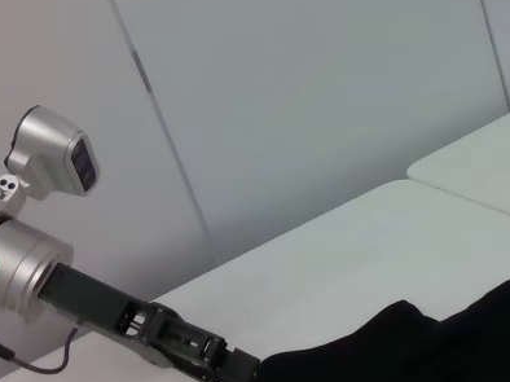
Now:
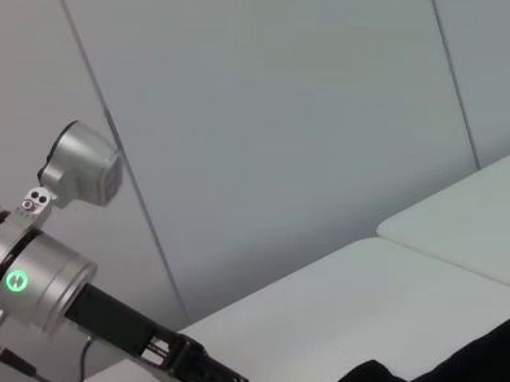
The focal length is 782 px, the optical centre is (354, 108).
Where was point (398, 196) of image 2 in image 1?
[427, 138]
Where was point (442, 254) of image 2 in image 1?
[473, 195]
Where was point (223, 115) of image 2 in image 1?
[250, 56]
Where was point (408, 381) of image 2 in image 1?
[439, 321]
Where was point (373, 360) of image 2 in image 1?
[403, 301]
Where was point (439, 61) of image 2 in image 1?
[470, 0]
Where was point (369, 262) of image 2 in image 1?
[399, 203]
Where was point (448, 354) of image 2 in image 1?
[481, 294]
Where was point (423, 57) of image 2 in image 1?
out of view
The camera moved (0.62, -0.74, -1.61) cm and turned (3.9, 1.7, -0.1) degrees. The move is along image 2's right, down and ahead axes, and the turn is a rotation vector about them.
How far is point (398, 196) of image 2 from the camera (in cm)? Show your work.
Same point in image 1: (427, 138)
Lens distortion: small
Without the rotation = (427, 138) rotated by (-3.9, -1.7, 0.1) degrees = (404, 192)
Parallax in x = 404 - 398 = 6 px, too small to triangulate
Estimated depth ≈ 94.7 cm
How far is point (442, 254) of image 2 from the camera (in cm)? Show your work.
Same point in image 1: (473, 195)
Lens distortion: small
Without the rotation = (473, 195) rotated by (-3.9, -1.7, 0.1) degrees = (450, 249)
Parallax in x = 450 - 442 = 8 px, too small to triangulate
Estimated depth ≈ 77.0 cm
